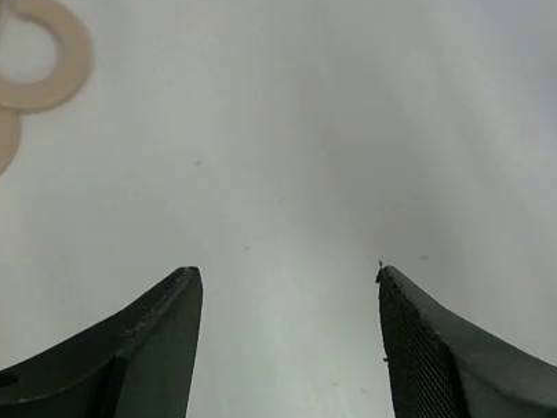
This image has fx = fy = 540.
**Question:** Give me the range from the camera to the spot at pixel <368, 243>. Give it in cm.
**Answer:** I'd say 35.9cm.

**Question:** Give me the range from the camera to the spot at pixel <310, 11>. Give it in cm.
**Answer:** I'd say 38.9cm.

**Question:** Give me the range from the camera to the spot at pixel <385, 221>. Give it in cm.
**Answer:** I'd say 36.6cm.

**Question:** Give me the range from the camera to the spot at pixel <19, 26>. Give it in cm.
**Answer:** I'd say 33.2cm.

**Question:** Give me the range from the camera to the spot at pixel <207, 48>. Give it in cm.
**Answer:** I'd say 36.2cm.

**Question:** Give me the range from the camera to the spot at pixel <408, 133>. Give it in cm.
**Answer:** I'd say 38.7cm.

